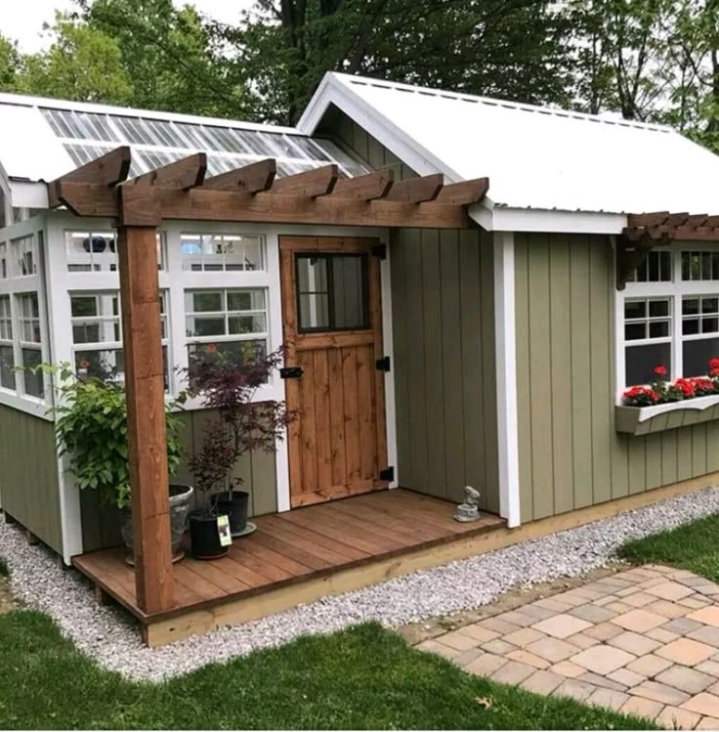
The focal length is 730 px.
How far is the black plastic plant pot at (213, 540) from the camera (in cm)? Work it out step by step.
Endpoints: (209, 515), (209, 560)
True size ≈ 24.9 cm
Apparent size = 560 - 515 = 45 px
Distance = focal length × true size / apparent size = 730 × 24.9 / 45 = 403.9 cm
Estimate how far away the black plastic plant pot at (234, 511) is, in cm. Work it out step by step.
Endpoints: (234, 489), (234, 534)
True size ≈ 26.8 cm
Apparent size = 534 - 489 = 45 px
Distance = focal length × true size / apparent size = 730 × 26.8 / 45 = 434.8 cm
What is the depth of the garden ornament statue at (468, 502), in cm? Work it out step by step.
Endpoints: (473, 487), (460, 522)
True size ≈ 24.4 cm
Apparent size = √((473 - 460)² + (522 - 487)²) = 37 px
Distance = focal length × true size / apparent size = 730 × 24.4 / 37 = 481.4 cm
